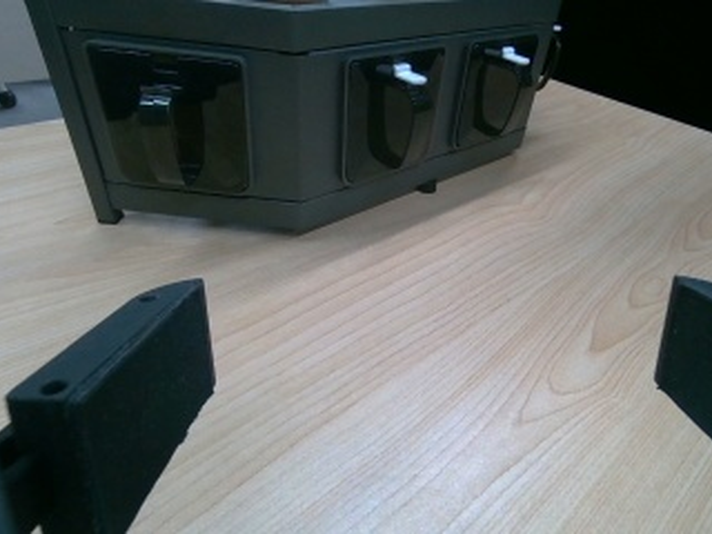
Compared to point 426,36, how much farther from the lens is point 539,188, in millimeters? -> 100 mm
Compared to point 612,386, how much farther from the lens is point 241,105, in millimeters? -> 40 mm
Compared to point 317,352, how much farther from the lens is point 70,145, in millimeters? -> 178 mm
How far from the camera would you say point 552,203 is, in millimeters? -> 394 mm
